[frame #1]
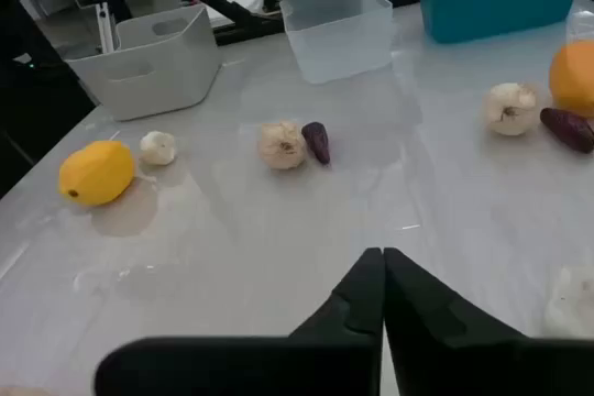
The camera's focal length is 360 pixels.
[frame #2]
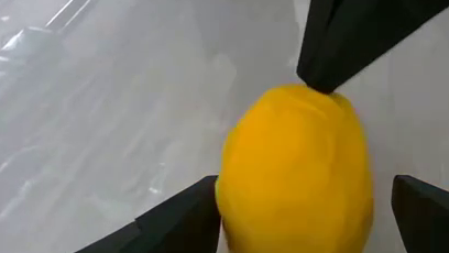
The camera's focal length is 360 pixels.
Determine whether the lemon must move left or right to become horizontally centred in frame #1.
Right.
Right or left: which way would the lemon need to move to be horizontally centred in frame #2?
Left.
